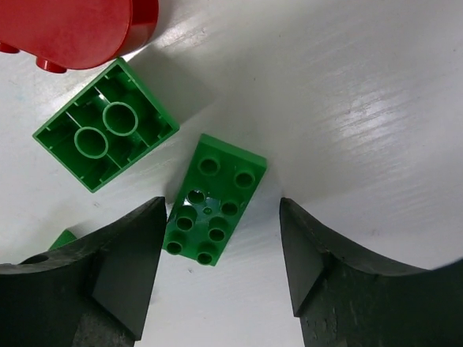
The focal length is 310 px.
Q: How close are the fingertips to the green brick located at (114, 121), distance-wise, in cm? Number only.
A: 6.3
